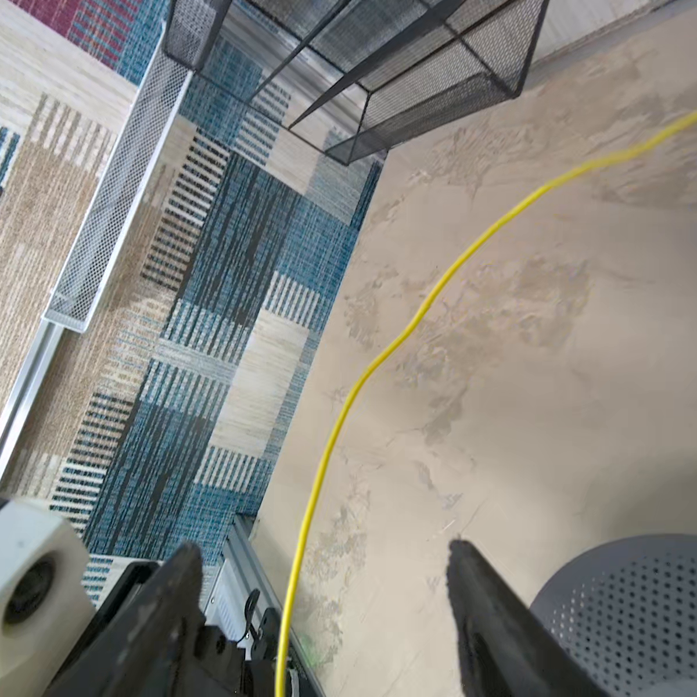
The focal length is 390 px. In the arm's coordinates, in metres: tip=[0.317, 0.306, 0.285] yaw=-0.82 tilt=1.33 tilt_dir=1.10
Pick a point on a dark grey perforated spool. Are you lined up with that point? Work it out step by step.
Dark grey perforated spool: pixel (681, 615)
Where the gripper would land, going straight down: (658, 622)
Offset right in the image ≈ 0.010 m
Offset up in the image ≈ 0.002 m
Image right, in the arm's axes = (cos(yaw), sin(yaw)) = (cos(-0.82), sin(-0.82)) = (0.682, -0.731)
Image up, in the arm's axes = (-sin(yaw), cos(yaw)) = (0.731, 0.682)
Move = offset right * image right + offset up * image up = 0.010 * (0.682, -0.731) + 0.002 * (0.731, 0.682) = (0.008, -0.006) m
Goal = tip + move = (0.317, 0.306) + (0.008, -0.006) = (0.325, 0.300) m
Distance to move = sqrt(0.008^2 + (-0.006)^2) = 0.010 m
Lined up (within 0.02 m)? 0.010 < 0.02, so yes
